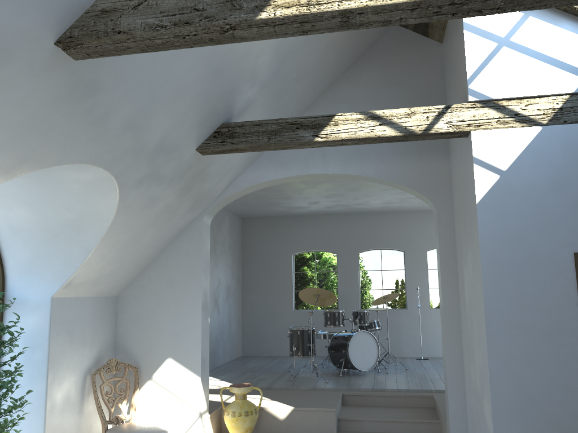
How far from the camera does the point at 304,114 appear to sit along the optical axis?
566cm

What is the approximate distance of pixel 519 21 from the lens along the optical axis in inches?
161

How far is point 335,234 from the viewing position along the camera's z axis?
417 inches

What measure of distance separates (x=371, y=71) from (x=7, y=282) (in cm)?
430

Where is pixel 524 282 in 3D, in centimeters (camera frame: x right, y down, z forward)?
(178, 50, 380)

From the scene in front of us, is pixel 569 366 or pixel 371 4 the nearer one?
pixel 371 4

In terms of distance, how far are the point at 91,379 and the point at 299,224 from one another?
6.27 m

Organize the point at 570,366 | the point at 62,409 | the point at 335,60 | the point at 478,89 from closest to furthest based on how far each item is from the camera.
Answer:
the point at 570,366
the point at 478,89
the point at 62,409
the point at 335,60

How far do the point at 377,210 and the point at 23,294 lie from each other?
7.08 m

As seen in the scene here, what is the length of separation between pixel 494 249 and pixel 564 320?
706 mm

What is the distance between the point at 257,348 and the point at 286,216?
9.43 ft

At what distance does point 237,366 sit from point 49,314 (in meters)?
5.00

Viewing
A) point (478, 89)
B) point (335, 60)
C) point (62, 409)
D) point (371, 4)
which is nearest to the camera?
point (371, 4)

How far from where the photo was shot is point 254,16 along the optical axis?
7.76 ft

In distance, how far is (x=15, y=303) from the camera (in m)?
4.68

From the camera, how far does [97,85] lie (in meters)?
3.00

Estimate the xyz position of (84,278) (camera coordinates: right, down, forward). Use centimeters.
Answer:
(-197, 60, 482)

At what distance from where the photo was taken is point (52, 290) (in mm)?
4627

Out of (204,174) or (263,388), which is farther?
(263,388)

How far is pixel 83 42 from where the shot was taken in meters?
2.55

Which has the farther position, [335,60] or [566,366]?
[335,60]

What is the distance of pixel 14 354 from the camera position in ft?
15.1

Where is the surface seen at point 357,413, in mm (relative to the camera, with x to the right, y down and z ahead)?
(846, 2454, 6227)
